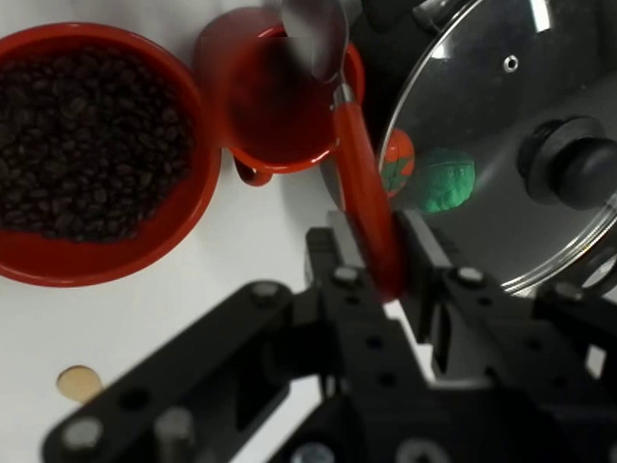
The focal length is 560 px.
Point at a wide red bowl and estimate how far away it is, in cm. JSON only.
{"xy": [40, 261], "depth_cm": 33.6}
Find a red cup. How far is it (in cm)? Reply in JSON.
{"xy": [269, 113], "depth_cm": 34.4}
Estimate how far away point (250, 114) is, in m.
0.34
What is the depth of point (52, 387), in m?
0.45
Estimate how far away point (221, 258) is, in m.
0.45
